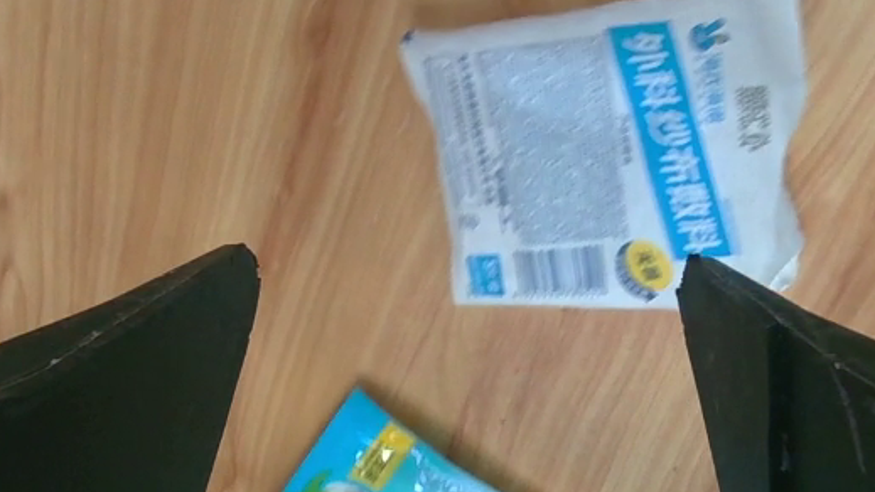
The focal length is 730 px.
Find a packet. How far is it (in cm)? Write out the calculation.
Pixel: (617, 108)
Edge pixels: (444, 184), (793, 130)
Span in the image = sqrt((793 - 444)^2 + (184 - 130)^2) = 353 px
Actual span: about 10.1 cm
Depth = focal length * actual span / span in the image = 730 * 10.1 / 353 = 20.9 cm
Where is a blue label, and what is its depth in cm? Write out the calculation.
Pixel: (641, 41)
Edge pixels: (643, 149), (696, 134)
Span in the image = sqrt((696 - 643)^2 + (149 - 134)^2) = 55 px
Actual span: about 1.5 cm
Depth = focal length * actual span / span in the image = 730 * 1.5 / 55 = 19.9 cm
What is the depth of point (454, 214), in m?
0.23
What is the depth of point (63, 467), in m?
0.08
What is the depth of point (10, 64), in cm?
26.0
